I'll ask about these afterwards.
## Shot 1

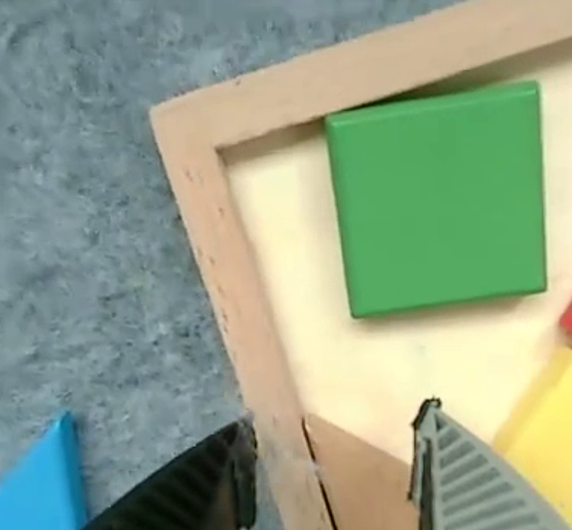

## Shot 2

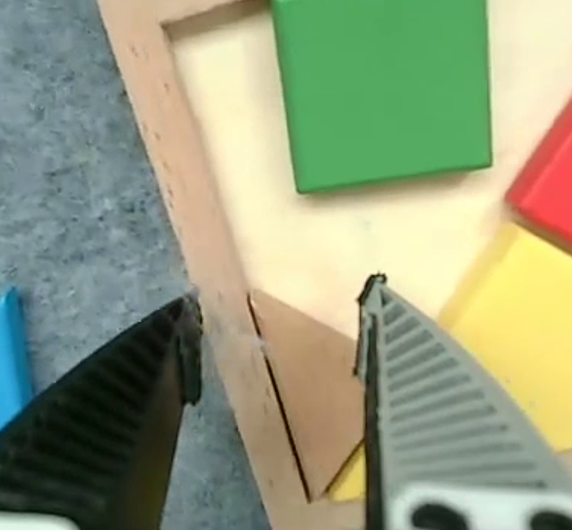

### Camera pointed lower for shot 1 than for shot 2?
No.

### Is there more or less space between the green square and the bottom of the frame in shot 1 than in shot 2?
Less.

